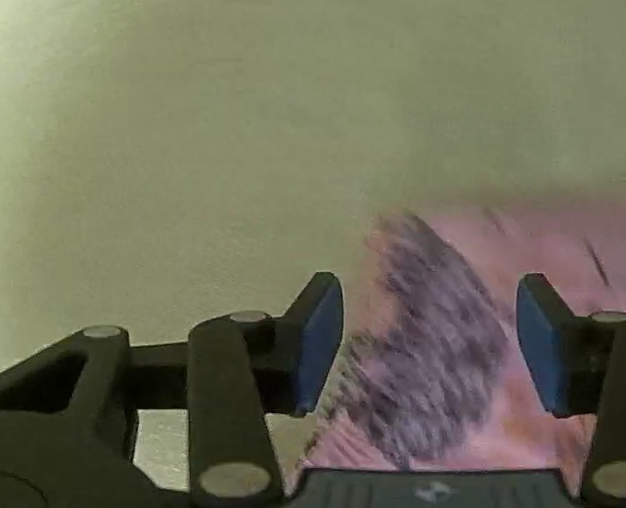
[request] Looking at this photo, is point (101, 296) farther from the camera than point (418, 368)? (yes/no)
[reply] Yes
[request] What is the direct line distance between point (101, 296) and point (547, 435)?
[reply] 0.158 m
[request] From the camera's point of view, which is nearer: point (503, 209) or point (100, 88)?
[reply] Point (503, 209)
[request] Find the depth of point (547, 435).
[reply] 0.178 m
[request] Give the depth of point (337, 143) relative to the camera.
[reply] 0.229 m
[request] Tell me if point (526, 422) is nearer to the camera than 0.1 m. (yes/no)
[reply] No
